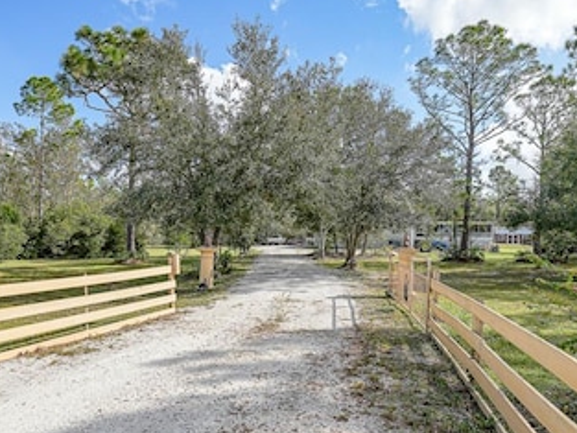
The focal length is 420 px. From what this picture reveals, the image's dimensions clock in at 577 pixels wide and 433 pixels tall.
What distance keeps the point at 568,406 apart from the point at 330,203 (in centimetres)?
1338

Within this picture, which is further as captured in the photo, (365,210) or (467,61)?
(467,61)

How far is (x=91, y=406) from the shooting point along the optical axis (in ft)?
12.7

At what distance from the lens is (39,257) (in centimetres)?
2575

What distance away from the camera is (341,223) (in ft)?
62.8

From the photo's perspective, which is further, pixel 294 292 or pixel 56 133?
pixel 56 133

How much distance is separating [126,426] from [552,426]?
316 cm

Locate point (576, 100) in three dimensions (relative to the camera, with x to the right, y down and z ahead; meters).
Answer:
(13.21, -5.25, 20.33)

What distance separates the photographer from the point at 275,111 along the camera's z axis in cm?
1286

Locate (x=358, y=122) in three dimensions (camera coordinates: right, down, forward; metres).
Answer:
(2.92, -3.90, 18.31)

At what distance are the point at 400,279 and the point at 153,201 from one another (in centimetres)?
770

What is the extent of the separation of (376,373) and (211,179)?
8.88m

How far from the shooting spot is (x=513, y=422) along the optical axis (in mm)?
3117

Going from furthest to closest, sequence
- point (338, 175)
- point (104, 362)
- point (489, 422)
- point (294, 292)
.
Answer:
point (338, 175)
point (294, 292)
point (104, 362)
point (489, 422)

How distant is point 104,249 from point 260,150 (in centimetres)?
1885

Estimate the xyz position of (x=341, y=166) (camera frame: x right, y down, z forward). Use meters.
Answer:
(2.13, -1.95, 17.41)

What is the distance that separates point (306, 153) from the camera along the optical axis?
12969mm

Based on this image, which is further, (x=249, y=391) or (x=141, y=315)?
(x=141, y=315)

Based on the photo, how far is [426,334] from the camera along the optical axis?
6.83 metres

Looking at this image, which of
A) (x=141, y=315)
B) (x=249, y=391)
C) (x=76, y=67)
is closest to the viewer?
(x=249, y=391)

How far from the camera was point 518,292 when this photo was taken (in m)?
12.3

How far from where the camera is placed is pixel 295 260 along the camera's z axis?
23392 mm

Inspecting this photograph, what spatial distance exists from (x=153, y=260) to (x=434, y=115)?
1715 cm
